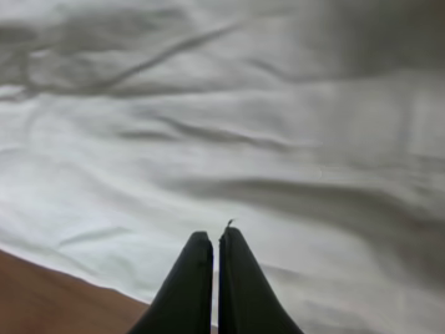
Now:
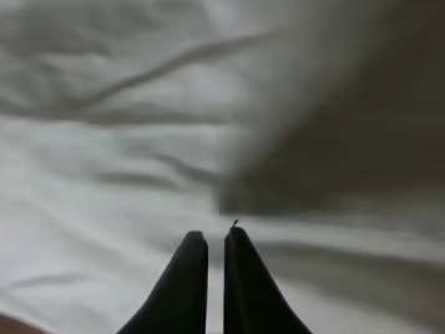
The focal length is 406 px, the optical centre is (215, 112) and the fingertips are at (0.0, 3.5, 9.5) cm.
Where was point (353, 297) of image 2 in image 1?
[304, 218]
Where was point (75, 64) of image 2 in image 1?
[102, 57]
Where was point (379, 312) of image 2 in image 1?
[324, 230]
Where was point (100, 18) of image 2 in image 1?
[118, 25]
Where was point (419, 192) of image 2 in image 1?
[343, 134]
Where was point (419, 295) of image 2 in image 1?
[352, 215]
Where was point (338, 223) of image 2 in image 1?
[289, 161]
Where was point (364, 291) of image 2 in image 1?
[312, 213]
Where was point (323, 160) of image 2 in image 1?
[273, 113]
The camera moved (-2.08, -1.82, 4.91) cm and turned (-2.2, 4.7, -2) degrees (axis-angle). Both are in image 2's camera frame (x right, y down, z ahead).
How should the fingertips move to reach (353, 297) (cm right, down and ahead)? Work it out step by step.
Same point in image 1: (304, 218)
Lens distortion: small
Corrected for the turn = (304, 218) rotated by (2.2, -4.7, 2) degrees = (266, 203)
Shift in y = 203 − 297 = -94 px
Pixels from centre = 203 − 112 = 91 px
Depth = (focal length × move down − pixels from centre × move ahead) / shift = (406 × (-1.82) − 91 × 4.91) / (-94) = (-738.92 − 446.81) / (-94) = -1185.73 / (-94) = 12.6 cm
Right of the camera = (x − centre x) × depth / focal length = (353 − 215) × 12.6 / 406 = 4.3 cm
Down from the camera = (y − centre y) × depth / focal length = (297 − 112) × 12.6 / 406 = 5.7 cm
From the fingertips = (right, down, depth) − fingertips = (4.3, 5.7, 12.6) − (0.0, 3.5, 9.5) = (4.3, 2.2, 3.1) cm
Between the fingers? no
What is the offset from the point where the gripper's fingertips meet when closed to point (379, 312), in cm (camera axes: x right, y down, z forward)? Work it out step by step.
Same point in image 1: (324, 230)
Lens distortion: small
Corrected for the turn = (324, 230) rotated by (2.2, -4.7, 2) degrees = (284, 214)
Shift in y = 214 − 312 = -98 px
Pixels from centre = 214 − 112 = 102 px
Depth = (focal length × move down − pixels from centre × move ahead) / shift = (406 × (-1.82) − 102 × 4.91) / (-98) = (-738.92 − 500.82) / (-98) = -1239.74 / (-98) = 12.7 cm
Right of the camera = (x − centre x) × depth / focal length = (379 − 215) × 12.7 / 406 = 5.1 cm
Down from the camera = (y − centre y) × depth / focal length = (312 − 112) × 12.7 / 406 = 6.3 cm
From the fingertips = (right, down, depth) − fingertips = (5.1, 6.3, 12.7) − (0.0, 3.5, 9.5) = (5.1, 2.8, 3.2) cm
Between the fingers? no
